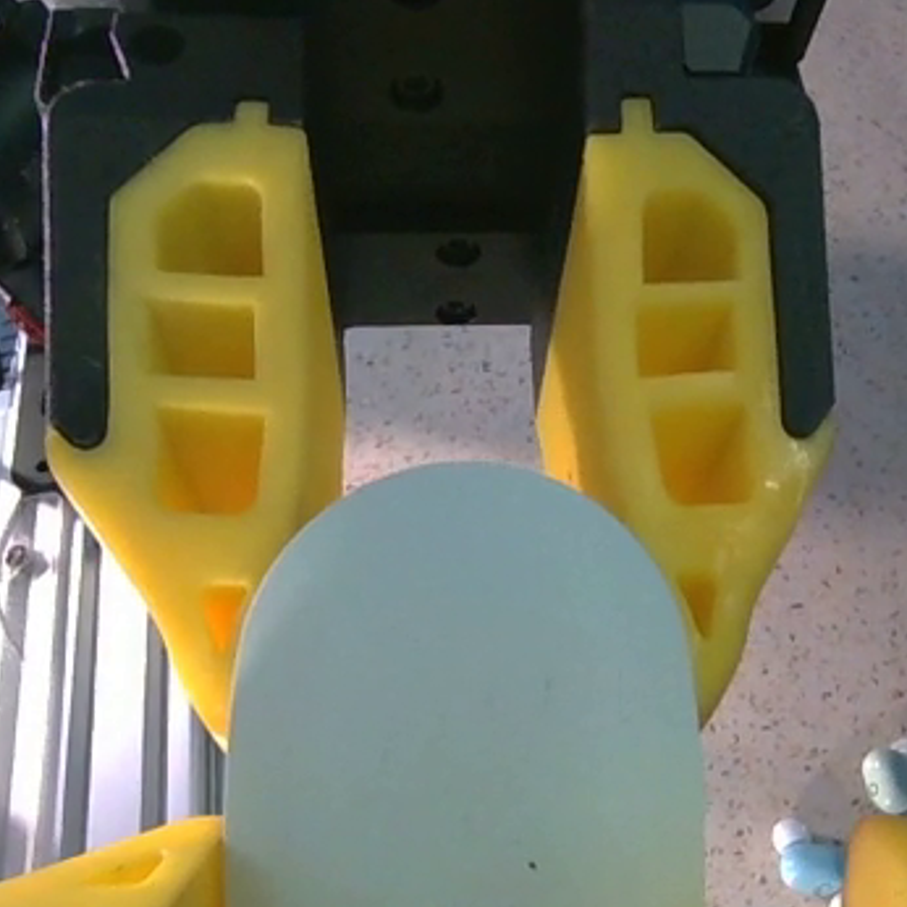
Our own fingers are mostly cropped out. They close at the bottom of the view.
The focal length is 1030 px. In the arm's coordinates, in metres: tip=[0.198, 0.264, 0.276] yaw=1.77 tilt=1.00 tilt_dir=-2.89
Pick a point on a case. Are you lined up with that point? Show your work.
Case: pixel (457, 766)
Going straight down, the gripper lands at: (553, 871)
Gap right in the picture ≈ -0.006 m
Gap up in the picture ≈ 0.005 m
Picture right, in the arm's axes = (cos(yaw), sin(yaw)) = (cos(1.77), sin(1.77)) = (-0.198, 0.980)
Picture up, in the arm's axes = (-sin(yaw), cos(yaw)) = (-0.980, -0.198)
Move = gap right × picture right + gap up × picture up = -0.006 × (-0.198, 0.980) + 0.005 × (-0.980, -0.198) = (-0.004, -0.007) m
Goal = tip + move = (0.198, 0.264) + (-0.004, -0.007) = (0.194, 0.257) m
Distance to move = √((-0.004)² + (-0.007)²) = 0.008 m
Lined up (within 0.02 m)? 0.008 < 0.02, so yes
